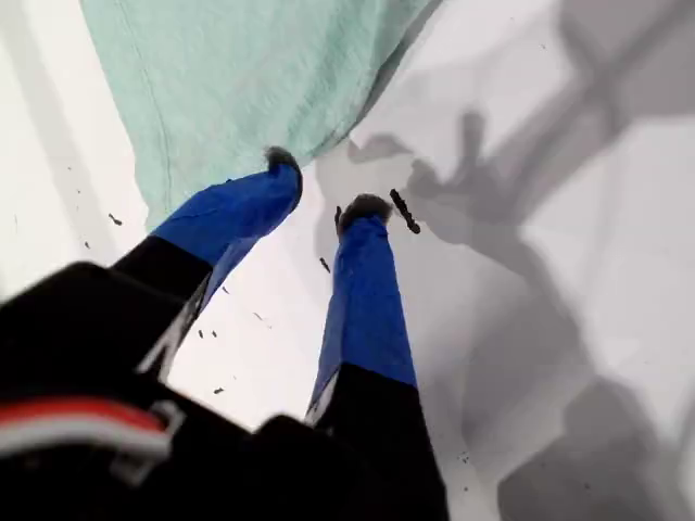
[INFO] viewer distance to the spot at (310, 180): 8.3 in
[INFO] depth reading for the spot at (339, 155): 7.9 in
